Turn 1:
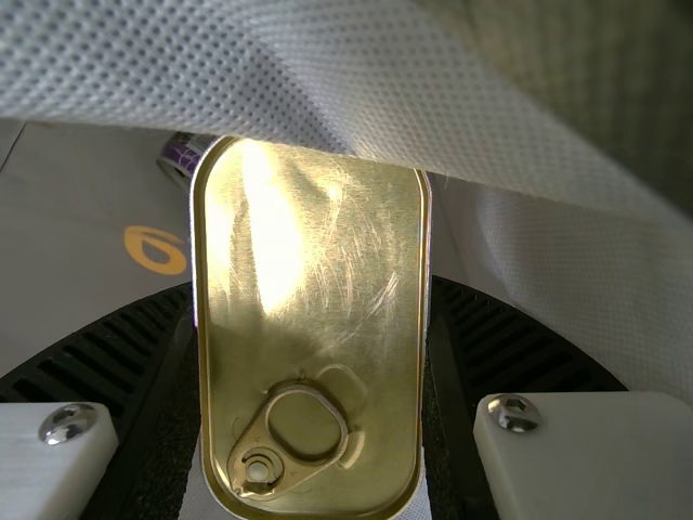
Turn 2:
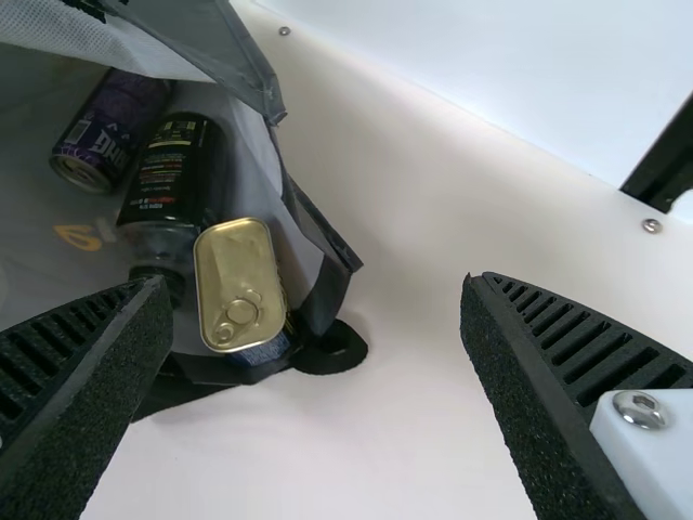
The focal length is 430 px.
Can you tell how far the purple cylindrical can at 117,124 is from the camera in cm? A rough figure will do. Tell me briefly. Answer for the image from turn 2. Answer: Looks like 37 cm.
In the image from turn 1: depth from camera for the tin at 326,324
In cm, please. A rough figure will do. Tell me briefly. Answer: Estimated at 10 cm.
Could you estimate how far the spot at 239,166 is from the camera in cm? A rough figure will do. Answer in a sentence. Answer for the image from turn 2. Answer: It's 37 cm away.
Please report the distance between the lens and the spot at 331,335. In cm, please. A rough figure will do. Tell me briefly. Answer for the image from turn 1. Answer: 10 cm, roughly.
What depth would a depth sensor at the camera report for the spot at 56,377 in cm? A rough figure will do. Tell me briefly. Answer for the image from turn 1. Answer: Roughly 8 cm.
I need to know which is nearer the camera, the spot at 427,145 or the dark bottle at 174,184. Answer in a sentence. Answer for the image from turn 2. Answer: Pretty sure it's the dark bottle at 174,184.
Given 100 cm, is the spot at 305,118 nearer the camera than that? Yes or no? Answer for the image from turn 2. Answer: Yes
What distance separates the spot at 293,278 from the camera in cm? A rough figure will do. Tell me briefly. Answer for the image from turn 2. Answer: Somewhere near 33 cm.
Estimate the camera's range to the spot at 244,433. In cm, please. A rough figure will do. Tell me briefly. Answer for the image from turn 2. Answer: 29 cm, roughly.
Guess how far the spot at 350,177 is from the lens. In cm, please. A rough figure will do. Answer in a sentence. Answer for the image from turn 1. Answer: The depth is 9 cm.
